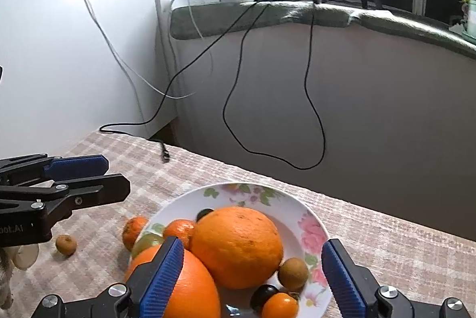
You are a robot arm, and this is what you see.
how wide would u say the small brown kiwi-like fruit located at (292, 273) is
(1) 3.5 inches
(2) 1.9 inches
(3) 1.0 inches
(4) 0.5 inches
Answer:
3
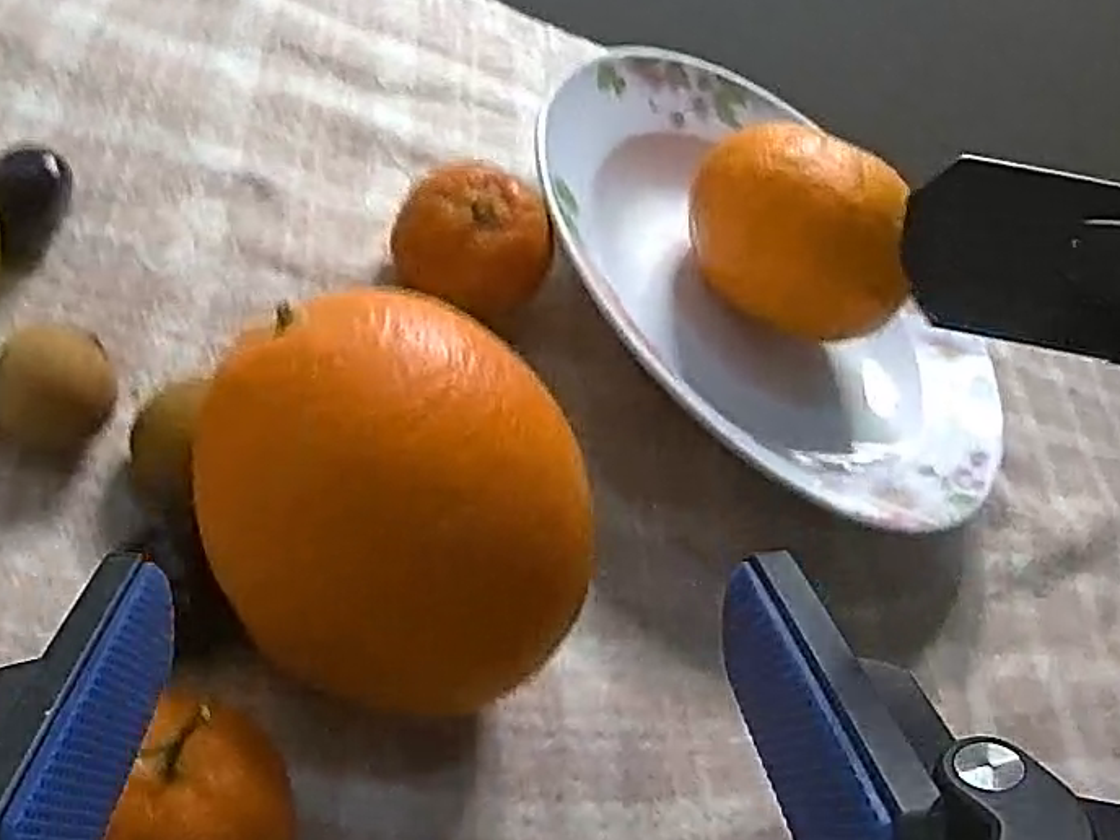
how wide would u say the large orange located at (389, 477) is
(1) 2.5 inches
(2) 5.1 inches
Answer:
1
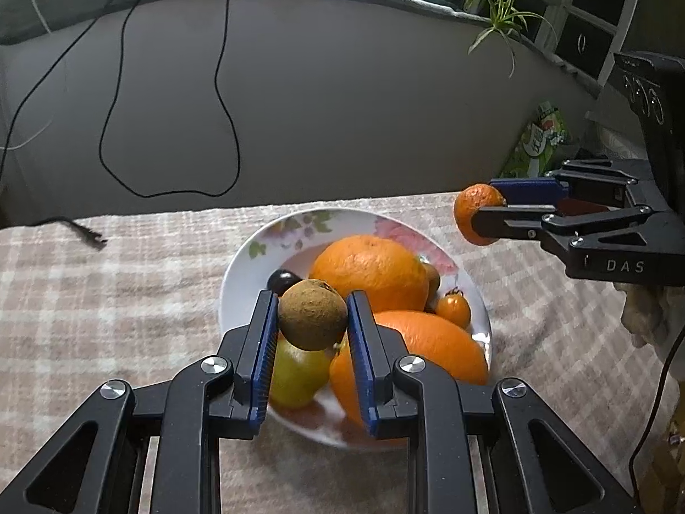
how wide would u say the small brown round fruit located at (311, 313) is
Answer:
0.9 inches
